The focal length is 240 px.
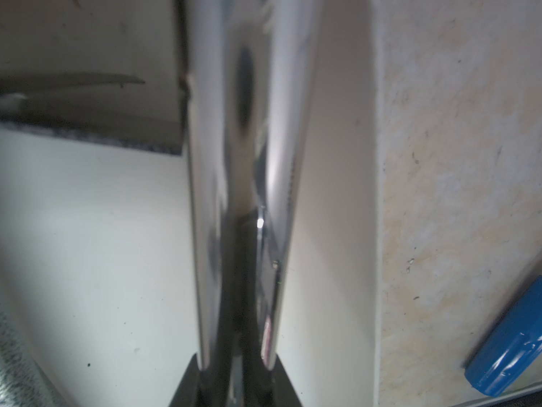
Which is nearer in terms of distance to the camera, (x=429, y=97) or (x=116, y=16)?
(x=116, y=16)

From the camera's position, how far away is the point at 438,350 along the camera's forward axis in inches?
9.57

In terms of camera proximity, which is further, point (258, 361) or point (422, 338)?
point (422, 338)

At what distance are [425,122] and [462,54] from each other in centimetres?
3.2

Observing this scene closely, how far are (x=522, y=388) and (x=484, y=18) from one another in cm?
37.1

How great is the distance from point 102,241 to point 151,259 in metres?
0.03

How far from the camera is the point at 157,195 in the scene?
0.370ft

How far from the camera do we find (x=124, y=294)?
127 millimetres

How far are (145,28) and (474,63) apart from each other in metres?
0.16

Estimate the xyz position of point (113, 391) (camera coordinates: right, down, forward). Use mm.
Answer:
(-114, 127, 156)

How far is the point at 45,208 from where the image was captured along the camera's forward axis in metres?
0.10

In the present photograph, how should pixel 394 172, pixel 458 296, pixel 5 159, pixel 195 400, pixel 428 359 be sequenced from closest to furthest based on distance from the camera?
1. pixel 195 400
2. pixel 5 159
3. pixel 394 172
4. pixel 458 296
5. pixel 428 359

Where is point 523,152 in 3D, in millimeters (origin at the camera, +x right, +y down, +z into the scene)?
(155, -29, 177)

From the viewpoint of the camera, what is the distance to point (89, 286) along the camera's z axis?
11.8 cm

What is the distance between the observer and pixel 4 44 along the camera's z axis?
0.08 m

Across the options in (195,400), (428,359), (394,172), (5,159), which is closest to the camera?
(195,400)

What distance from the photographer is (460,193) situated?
0.581ft

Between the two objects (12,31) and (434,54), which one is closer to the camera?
(12,31)

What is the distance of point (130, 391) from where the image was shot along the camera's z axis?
0.526 feet

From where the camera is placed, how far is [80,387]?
0.479 ft

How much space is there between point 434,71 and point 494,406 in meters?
0.35

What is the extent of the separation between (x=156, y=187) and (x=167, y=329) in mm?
93

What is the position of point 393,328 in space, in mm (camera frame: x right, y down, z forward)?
(101, 98, 216)
